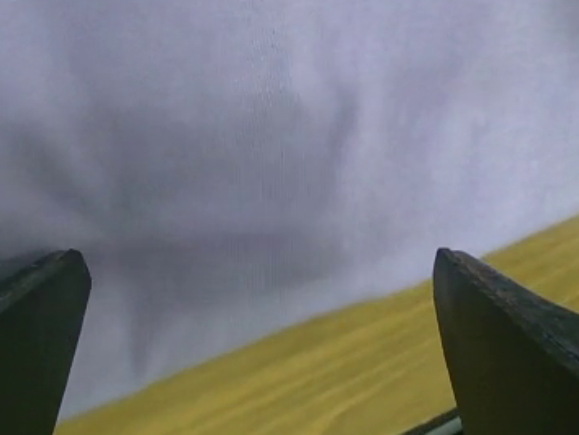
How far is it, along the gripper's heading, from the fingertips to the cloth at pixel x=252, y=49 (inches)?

2.3

